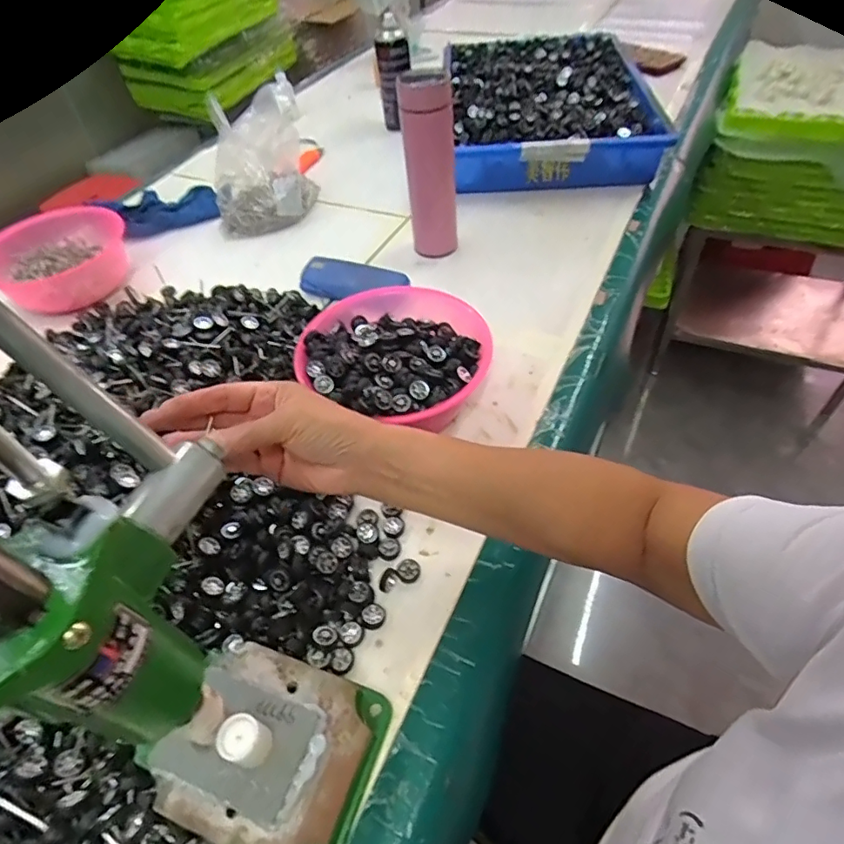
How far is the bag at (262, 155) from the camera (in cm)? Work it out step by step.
Endpoints: (212, 94), (248, 237)
True size ~ 24.1 cm
Size in the image = sqrt((248 - 212)**2 + (237 - 94)**2) = 147 px
Focal length ~ 530 px
Depth = focal length * true size / size in the image = 530 * 24.1 / 147 = 86.9 cm
